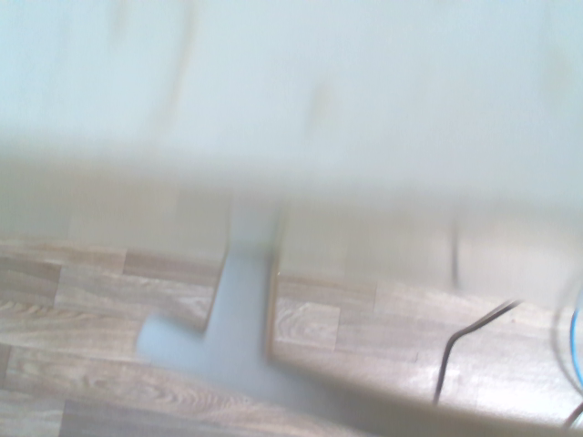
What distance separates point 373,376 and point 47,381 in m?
0.500

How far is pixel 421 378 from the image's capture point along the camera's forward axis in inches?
32.99

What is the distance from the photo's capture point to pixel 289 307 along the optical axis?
859mm

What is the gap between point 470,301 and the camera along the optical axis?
2.787 ft

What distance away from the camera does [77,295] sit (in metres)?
0.875

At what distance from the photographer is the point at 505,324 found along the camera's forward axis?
0.844 m

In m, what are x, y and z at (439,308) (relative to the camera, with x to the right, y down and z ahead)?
(0.225, 0.144, 0.850)

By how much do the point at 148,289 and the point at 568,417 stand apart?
0.662m

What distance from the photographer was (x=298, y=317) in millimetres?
856

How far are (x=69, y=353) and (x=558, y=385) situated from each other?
2.440ft

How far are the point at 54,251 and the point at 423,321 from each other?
58.9 cm

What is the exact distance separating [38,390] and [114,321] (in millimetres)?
154

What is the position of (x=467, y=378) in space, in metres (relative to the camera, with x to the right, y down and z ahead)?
(0.263, 0.246, 0.836)

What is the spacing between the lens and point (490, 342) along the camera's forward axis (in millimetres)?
841

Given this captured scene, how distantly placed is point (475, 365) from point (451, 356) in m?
0.037

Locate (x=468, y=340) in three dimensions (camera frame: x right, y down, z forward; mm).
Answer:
(266, 192, 842)

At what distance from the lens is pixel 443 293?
2.797ft

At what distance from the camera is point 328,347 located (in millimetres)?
849
